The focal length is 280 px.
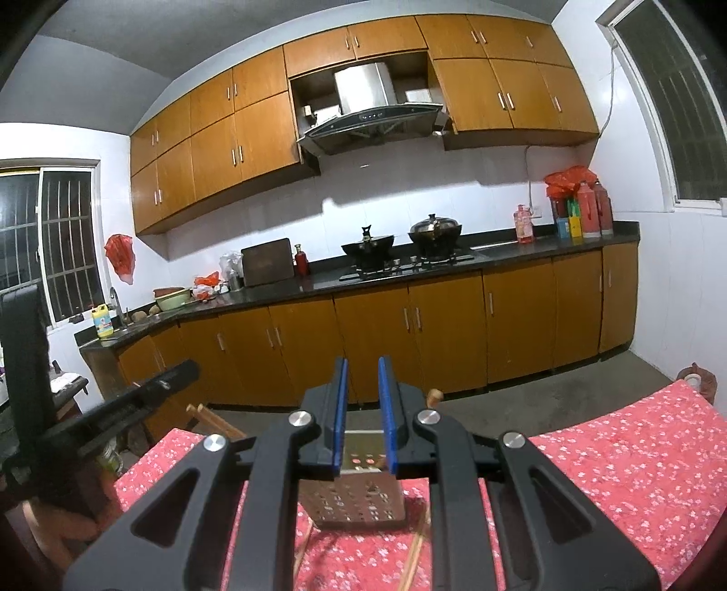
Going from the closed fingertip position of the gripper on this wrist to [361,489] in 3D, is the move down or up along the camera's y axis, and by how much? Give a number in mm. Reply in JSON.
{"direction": "down", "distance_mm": 169}

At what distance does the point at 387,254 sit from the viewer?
1587mm

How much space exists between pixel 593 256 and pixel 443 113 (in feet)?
3.842

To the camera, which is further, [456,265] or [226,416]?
[226,416]

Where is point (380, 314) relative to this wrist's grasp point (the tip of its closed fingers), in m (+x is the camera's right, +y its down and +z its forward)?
(0.092, 0.051, 1.259)

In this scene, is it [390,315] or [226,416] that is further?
[226,416]

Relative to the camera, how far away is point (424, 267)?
4.506 feet

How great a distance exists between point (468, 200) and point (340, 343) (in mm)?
1252

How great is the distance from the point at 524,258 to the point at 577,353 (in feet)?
2.348

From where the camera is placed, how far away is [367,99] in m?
1.377

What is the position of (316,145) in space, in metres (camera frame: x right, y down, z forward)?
(-0.279, -0.929, 1.523)

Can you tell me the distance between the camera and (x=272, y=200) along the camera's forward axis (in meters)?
1.910

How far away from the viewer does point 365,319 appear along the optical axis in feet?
4.610

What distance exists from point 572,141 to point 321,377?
2369 millimetres

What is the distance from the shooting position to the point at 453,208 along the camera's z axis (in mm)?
1745

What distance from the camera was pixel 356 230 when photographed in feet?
6.140

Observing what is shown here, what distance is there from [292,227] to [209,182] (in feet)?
2.266

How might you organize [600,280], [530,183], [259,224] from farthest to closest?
[259,224] → [530,183] → [600,280]

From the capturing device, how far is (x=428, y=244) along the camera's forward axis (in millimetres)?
1522

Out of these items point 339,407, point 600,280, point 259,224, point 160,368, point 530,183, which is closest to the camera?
point 339,407

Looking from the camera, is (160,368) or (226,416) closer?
(160,368)

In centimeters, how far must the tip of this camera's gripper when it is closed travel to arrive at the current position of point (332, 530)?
32.0

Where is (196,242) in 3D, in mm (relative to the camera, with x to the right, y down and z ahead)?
(-1428, -470, 2073)

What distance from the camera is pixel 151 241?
195.7 cm

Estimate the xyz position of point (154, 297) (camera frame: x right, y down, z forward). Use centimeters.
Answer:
(-180.6, 0.8, 193.5)

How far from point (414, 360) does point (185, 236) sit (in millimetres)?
2135

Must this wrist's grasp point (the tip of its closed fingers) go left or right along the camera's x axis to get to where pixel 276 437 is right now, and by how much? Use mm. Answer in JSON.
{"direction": "left", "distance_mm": 25}
